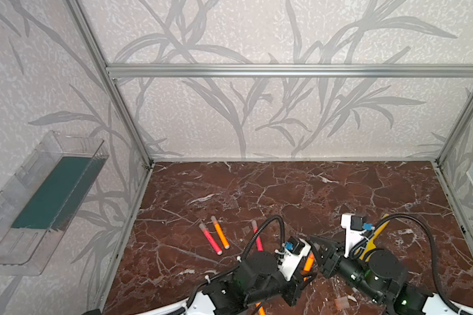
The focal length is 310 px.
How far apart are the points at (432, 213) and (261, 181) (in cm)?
62.6
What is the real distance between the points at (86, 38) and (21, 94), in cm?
28.4
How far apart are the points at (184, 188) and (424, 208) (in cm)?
87.6
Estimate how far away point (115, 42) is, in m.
0.910
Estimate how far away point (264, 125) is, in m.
1.162
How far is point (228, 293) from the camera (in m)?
0.609
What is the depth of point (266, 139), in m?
1.207
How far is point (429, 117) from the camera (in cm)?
114.0
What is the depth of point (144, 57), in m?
0.946
